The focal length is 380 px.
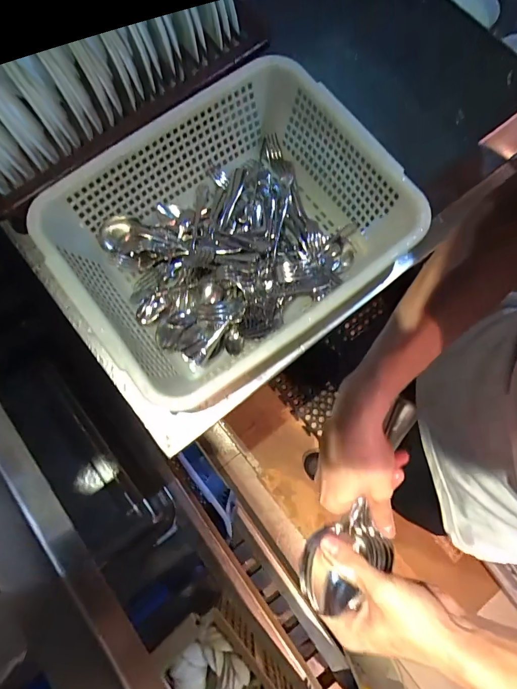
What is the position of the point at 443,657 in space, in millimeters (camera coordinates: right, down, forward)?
(136, 231, 280)

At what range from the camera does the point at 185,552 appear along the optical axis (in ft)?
2.081

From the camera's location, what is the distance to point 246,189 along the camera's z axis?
611mm

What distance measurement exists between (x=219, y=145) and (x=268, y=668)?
802 mm

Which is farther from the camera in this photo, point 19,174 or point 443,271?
point 19,174

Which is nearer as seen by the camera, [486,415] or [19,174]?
[486,415]

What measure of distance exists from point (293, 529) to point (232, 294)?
0.961m

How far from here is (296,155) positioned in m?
0.622

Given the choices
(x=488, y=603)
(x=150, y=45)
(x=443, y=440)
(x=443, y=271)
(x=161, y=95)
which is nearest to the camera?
(x=443, y=271)

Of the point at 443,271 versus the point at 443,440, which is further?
the point at 443,440

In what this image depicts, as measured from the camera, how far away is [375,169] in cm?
52.2

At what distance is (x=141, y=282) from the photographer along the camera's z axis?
589mm

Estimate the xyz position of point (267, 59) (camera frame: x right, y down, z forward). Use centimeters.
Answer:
(1.3, -40.3, 53.7)

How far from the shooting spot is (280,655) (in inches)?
23.15

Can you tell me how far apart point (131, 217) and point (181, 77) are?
8.37 inches

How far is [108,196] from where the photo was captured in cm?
54.5

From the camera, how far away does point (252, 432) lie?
4.274ft

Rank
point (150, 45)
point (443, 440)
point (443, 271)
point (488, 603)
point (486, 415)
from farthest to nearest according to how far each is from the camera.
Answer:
1. point (488, 603)
2. point (150, 45)
3. point (443, 440)
4. point (486, 415)
5. point (443, 271)

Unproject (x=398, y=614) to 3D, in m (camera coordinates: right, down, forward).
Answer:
(0.110, 0.212, 0.298)

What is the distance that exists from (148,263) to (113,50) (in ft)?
0.870

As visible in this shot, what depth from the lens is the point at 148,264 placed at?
0.579 metres

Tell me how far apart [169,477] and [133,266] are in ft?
1.197

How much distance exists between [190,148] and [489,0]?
130.9cm
